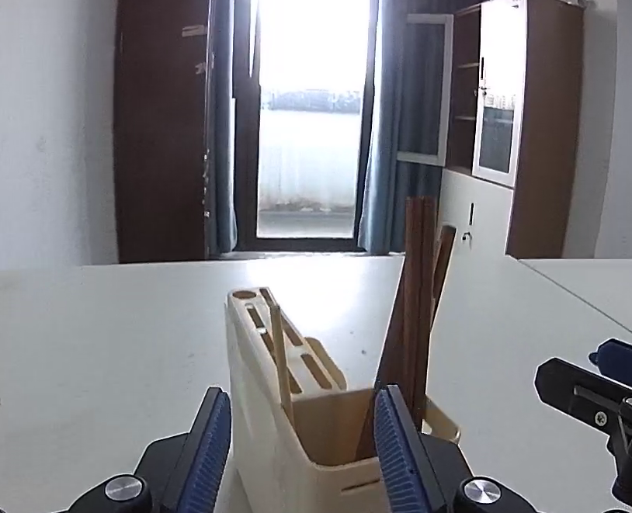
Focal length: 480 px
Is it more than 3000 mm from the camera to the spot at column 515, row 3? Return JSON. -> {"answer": false}
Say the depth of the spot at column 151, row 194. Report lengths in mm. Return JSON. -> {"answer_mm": 2123}
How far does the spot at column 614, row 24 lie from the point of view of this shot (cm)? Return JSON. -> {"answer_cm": 175.9}
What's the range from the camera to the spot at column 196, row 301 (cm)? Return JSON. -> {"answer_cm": 72.5}
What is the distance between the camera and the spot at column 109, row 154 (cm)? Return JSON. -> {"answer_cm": 196.6}
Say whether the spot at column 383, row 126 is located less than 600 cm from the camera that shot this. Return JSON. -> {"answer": true}
